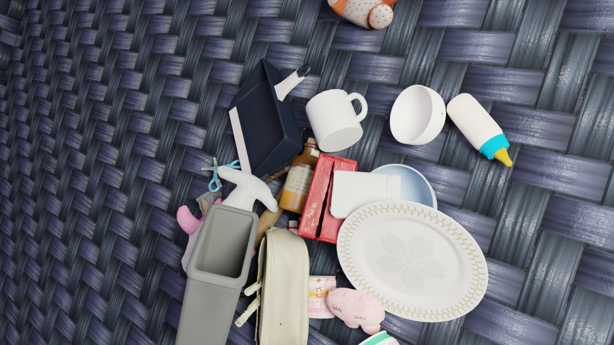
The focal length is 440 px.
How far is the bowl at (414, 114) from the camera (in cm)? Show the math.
Edge pixels: (417, 84), (417, 145)
True size ≈ 10.8 cm
Size in the image = 145 − 84 = 61 px
Distance from the camera = focal length × true size ÷ size in the image = 440 × 10.8 ÷ 61 = 77.9 cm
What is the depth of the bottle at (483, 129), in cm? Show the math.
Edge pixels: (453, 97), (510, 167)
True size ≈ 14.8 cm
Size in the image = √((510 − 453)² + (167 − 97)²) = 90 px
Distance from the camera = focal length × true size ÷ size in the image = 440 × 14.8 ÷ 90 = 72.4 cm
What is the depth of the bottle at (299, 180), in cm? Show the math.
Edge pixels: (311, 137), (289, 211)
True size ≈ 15.8 cm
Size in the image = √((311 − 289)² + (211 − 137)²) = 77 px
Distance from the camera = focal length × true size ÷ size in the image = 440 × 15.8 ÷ 77 = 90.3 cm
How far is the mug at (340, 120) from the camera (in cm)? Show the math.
Edge pixels: (335, 89), (335, 152)
True size ≈ 12.5 cm
Size in the image = 152 − 89 = 63 px
Distance from the camera = focal length × true size ÷ size in the image = 440 × 12.5 ÷ 63 = 87.3 cm
